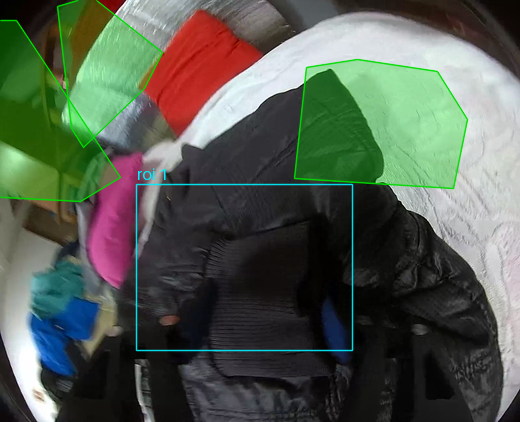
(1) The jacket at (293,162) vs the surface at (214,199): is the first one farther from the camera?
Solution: No.
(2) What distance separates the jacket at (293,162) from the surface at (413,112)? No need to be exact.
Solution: 12 cm.
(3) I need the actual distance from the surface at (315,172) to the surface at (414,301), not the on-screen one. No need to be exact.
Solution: 10 cm.
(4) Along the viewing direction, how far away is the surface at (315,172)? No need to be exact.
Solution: 12 cm.
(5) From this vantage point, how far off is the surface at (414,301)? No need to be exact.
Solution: 7 cm.
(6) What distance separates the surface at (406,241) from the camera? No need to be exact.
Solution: 8 cm.
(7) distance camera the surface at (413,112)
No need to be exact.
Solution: 11 cm.
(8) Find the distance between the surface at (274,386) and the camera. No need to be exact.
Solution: 11 cm.
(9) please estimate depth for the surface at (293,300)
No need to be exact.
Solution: 10 cm.
